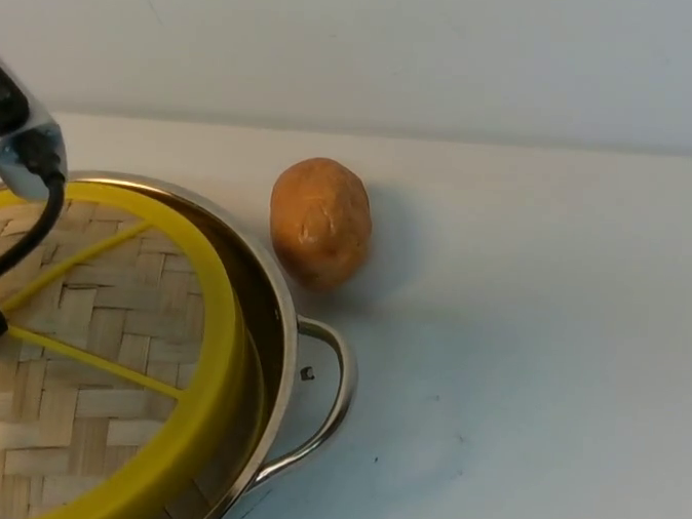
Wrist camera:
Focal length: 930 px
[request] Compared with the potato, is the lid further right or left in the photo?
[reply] left
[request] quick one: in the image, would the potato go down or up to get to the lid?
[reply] down
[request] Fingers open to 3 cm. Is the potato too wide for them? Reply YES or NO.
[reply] YES
